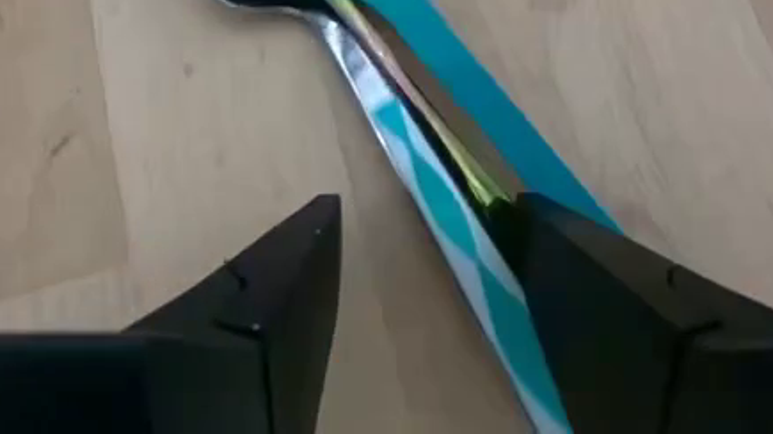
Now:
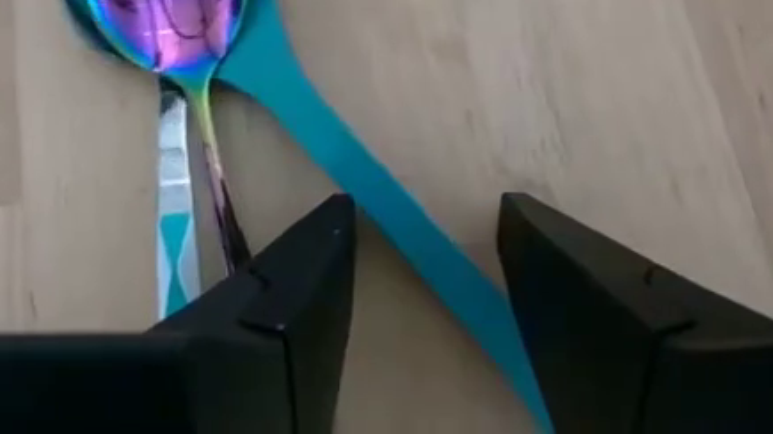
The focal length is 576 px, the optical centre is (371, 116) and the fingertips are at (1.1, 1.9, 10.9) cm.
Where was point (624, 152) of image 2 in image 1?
[720, 174]
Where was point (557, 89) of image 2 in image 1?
[647, 116]
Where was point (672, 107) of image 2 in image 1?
[758, 129]
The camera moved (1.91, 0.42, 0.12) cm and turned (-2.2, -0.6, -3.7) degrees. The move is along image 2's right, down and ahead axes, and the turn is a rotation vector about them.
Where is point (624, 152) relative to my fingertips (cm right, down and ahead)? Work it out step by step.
Match in image 1: (720, 174)
Lens distortion: small
Corrected for the turn = (720, 174) rotated by (2.2, 0.6, 3.7) degrees = (723, 175)
Shift in x = 723 - 624 = 99 px
Pixels from centre = 723 - 371 = 352 px
Depth = (focal length · move right - pixels from centre · move ahead) / shift = (576 · 1.91 - 352 · 0.12) / 99 = (1100.16 - 42.24) / 99 = 1057.92 / 99 = 10.7 cm
Right of the camera = (x - centre x) · depth / focal length = (624 - 371) · 10.7 / 576 = 4.7 cm
Down from the camera = (y - centre y) · depth / focal length = (152 - 116) · 10.7 / 576 = 0.7 cm
From the fingertips = (right, down, depth) - fingertips = (4.7, 0.7, 10.7) - (1.1, 1.9, 10.9) = (3.6, -1.2, -0.2) cm
Would closing now pinch that exact spot? maybe
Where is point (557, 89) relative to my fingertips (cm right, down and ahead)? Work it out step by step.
Match in image 1: (647, 116)
Lens distortion: small
Corrected for the turn = (647, 116) rotated by (2.2, 0.6, 3.7) degrees = (655, 112)
Shift in x = 655 - 557 = 98 px
Pixels from centre = 655 - 371 = 284 px
Depth = (focal length · move right - pixels from centre · move ahead) / shift = (576 · 1.91 - 284 · 0.12) / 98 = (1100.16 - 34.08) / 98 = 1066.08 / 98 = 10.9 cm
Right of the camera = (x - centre x) · depth / focal length = (557 - 371) · 10.9 / 576 = 3.5 cm
Down from the camera = (y - centre y) · depth / focal length = (89 - 116) · 10.9 / 576 = -0.5 cm
From the fingertips = (right, down, depth) - fingertips = (3.5, -0.5, 10.9) - (1.1, 1.9, 10.9) = (2.4, -2.4, 0.0) cm
Would closing now pinch that exact spot? no
